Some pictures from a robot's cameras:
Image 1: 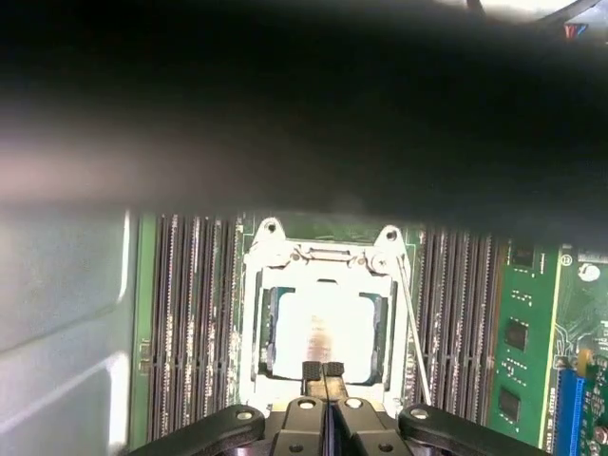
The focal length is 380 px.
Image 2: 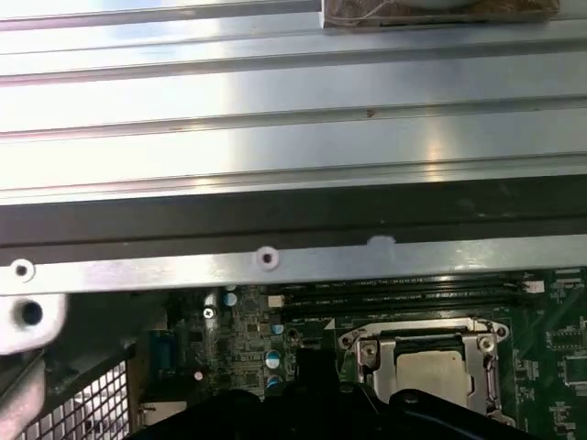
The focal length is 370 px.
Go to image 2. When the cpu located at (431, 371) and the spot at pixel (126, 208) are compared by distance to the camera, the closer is the spot at pixel (126, 208).
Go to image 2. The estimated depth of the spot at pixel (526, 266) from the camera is 72 mm.
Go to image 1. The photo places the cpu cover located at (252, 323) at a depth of 175 mm.
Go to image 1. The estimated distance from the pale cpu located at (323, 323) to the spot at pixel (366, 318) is 19 mm.
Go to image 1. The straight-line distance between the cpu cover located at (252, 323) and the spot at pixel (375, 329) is 56 mm.
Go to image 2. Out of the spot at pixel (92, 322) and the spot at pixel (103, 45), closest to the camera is the spot at pixel (92, 322).
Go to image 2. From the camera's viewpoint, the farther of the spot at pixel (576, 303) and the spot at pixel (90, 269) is the spot at pixel (576, 303).
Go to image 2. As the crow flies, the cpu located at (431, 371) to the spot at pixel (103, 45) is 300 mm.
